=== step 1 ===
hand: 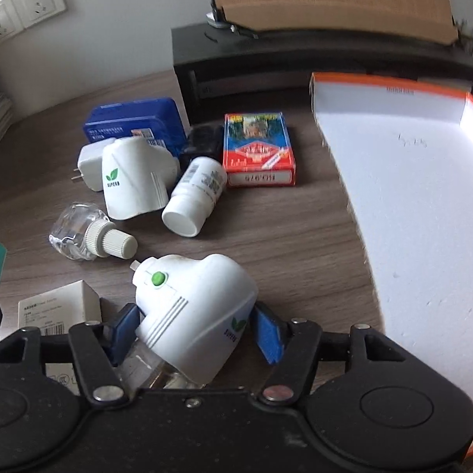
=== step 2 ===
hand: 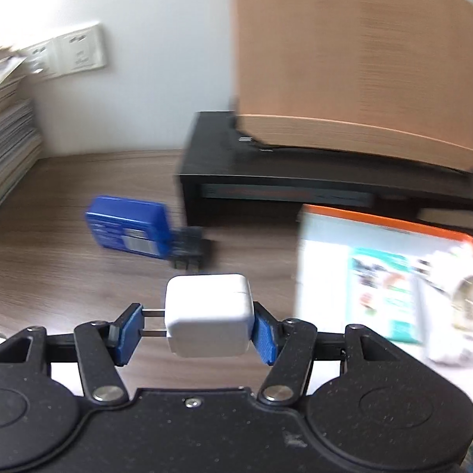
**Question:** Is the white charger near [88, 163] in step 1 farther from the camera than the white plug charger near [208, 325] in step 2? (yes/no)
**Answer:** Yes.

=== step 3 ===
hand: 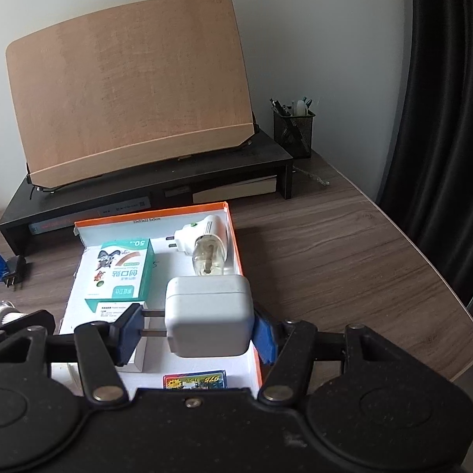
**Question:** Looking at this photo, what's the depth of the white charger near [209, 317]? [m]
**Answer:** 0.111m.

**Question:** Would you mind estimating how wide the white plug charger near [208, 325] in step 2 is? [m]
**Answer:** 0.036m.

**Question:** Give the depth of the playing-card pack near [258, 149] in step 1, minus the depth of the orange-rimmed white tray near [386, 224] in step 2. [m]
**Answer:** -0.038m.

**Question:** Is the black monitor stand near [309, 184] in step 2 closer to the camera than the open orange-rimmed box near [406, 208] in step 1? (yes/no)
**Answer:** No.

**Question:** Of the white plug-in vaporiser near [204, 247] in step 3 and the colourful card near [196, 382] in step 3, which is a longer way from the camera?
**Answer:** The white plug-in vaporiser.

